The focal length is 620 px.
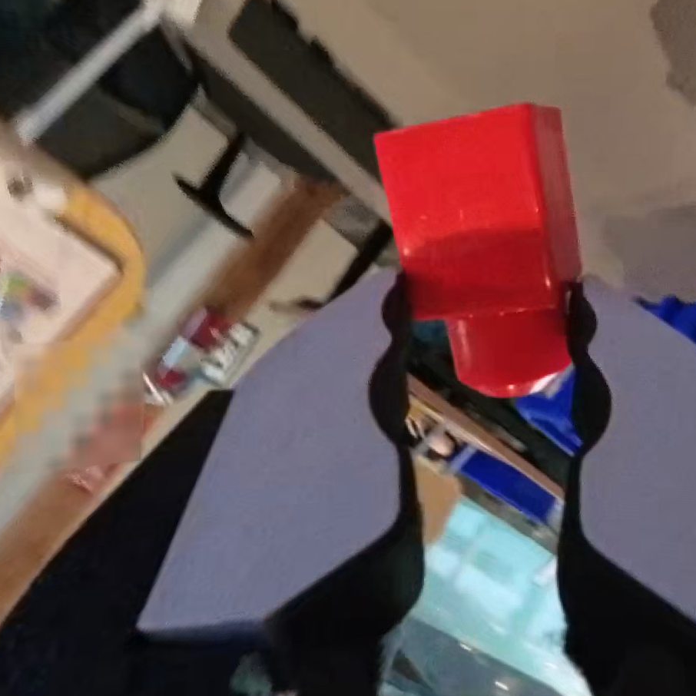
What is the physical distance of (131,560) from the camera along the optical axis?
0.251ft

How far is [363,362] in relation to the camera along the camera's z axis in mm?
102

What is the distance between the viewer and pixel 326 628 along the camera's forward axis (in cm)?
6.9

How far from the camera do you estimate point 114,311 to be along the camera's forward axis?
0.390 m

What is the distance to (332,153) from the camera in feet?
1.730

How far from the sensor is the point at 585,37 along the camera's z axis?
223mm

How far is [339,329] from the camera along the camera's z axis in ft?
0.363

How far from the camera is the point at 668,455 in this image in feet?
0.249
